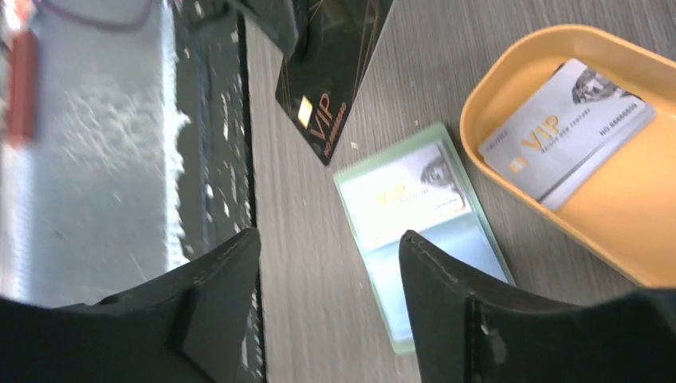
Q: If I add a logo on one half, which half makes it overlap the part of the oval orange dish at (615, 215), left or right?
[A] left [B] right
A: [B]
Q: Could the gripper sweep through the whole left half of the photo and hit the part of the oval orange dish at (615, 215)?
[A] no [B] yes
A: [A]
